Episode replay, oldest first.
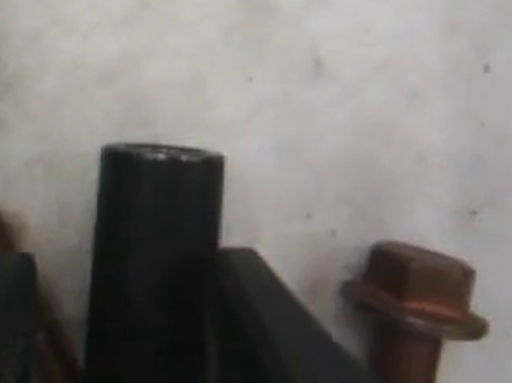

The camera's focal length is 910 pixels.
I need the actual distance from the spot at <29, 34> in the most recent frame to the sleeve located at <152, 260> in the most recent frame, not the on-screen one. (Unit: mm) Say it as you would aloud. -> Thirty-eight millimetres.
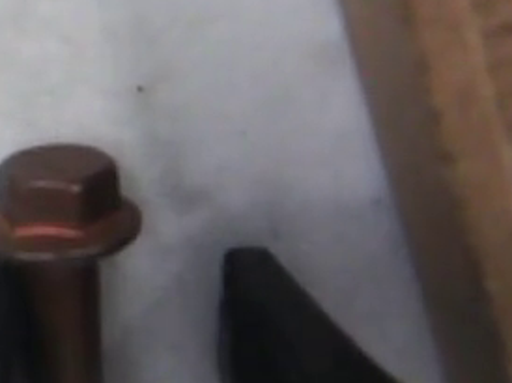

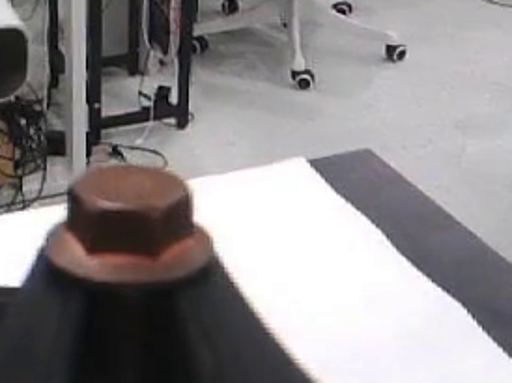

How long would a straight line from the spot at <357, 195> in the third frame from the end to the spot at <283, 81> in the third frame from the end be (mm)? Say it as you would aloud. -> Twenty-one millimetres.
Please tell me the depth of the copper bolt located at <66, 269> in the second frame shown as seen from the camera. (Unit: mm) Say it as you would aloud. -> One hundred nine millimetres.
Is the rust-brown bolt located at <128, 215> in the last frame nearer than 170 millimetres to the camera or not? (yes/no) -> Yes.
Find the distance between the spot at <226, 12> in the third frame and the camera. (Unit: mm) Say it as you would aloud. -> Three thousand seventy-five millimetres.
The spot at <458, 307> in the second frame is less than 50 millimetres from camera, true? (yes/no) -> No.
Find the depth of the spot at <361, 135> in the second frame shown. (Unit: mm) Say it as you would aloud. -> One hundred twenty-four millimetres.
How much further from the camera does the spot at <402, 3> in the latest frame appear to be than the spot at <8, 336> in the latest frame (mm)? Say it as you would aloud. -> Three thousand one hundred ninety-eight millimetres.
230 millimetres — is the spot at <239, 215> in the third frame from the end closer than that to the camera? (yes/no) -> Yes.
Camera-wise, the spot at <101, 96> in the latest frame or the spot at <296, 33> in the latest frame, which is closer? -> The spot at <101, 96> in the latest frame.
